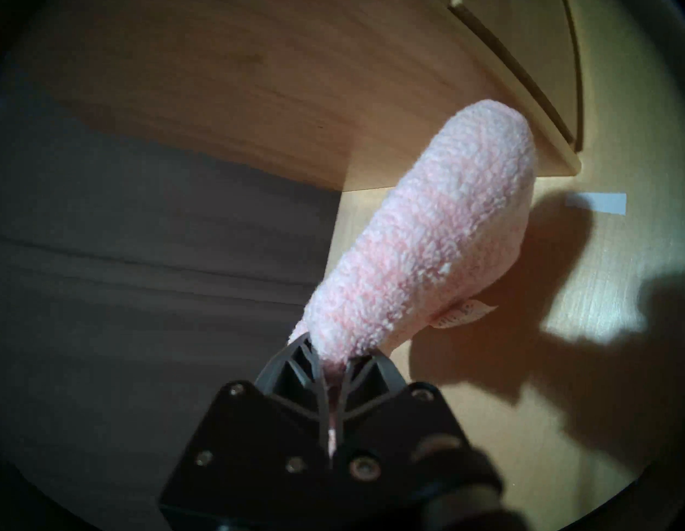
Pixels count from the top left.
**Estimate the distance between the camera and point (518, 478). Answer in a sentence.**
The camera sees point (518, 478) at a depth of 17.9 centimeters.

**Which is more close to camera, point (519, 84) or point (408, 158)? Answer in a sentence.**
Out of point (519, 84) and point (408, 158), closest to the camera is point (519, 84).

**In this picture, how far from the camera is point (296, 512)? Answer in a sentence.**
Along the camera's viewing axis, point (296, 512) is 4.3 centimeters out.

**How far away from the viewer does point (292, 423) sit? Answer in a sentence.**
The distance between the lens and point (292, 423) is 6.7 centimeters.

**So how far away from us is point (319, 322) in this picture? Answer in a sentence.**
The scene depth at point (319, 322) is 11.1 centimeters.

